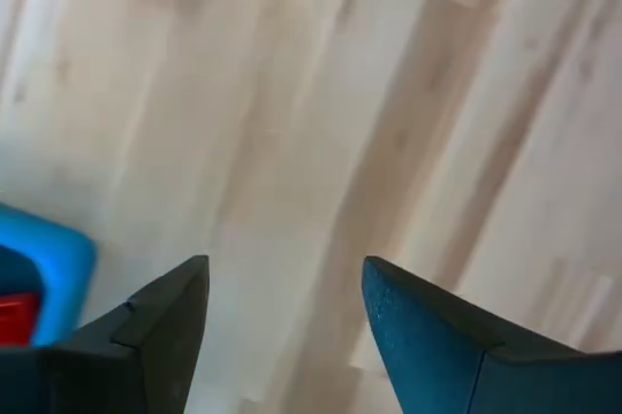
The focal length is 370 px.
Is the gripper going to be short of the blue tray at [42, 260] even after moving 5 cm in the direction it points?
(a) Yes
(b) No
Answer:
(a) Yes
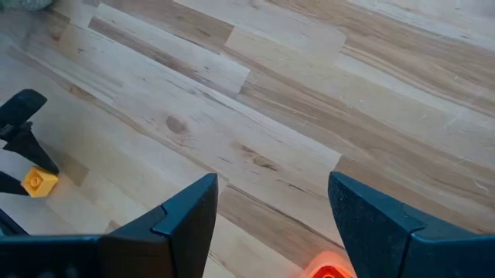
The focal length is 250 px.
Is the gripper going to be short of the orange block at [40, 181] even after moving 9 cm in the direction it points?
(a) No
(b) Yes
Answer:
(b) Yes
